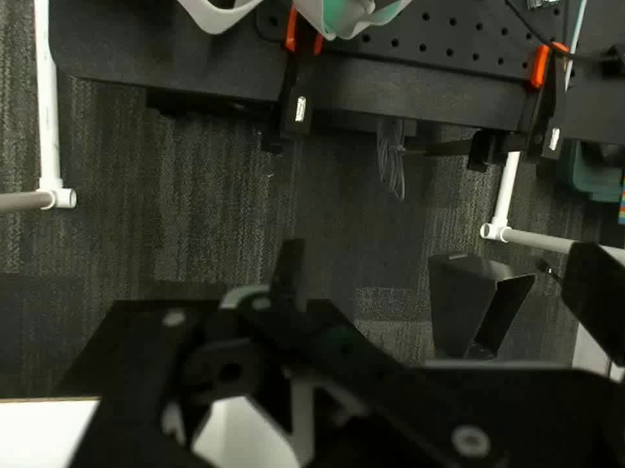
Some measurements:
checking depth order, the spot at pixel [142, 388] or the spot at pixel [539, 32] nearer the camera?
the spot at pixel [142, 388]

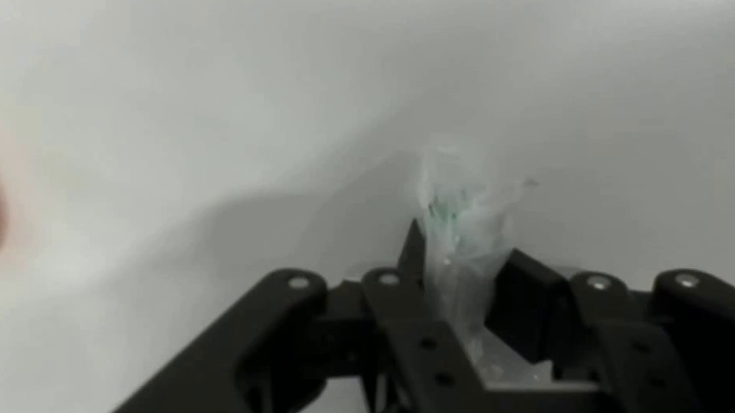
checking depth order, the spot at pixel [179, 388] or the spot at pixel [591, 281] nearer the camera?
the spot at pixel [179, 388]

